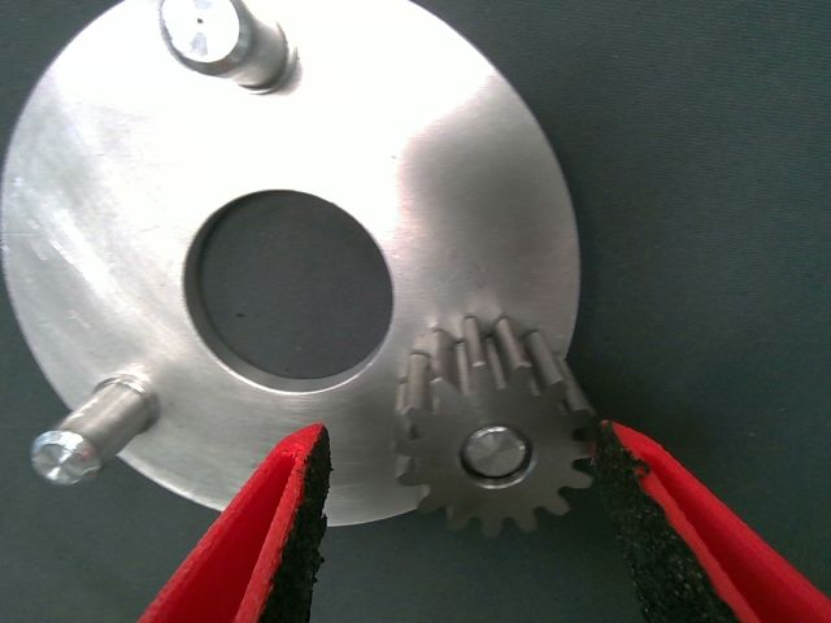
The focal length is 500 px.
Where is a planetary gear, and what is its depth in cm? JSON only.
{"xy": [491, 439], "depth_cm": 9.8}
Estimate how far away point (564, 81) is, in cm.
10.7
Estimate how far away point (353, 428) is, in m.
0.130
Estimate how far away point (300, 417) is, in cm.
12.9
